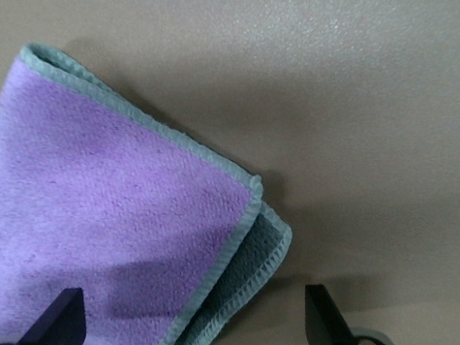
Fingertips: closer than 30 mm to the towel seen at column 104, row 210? No
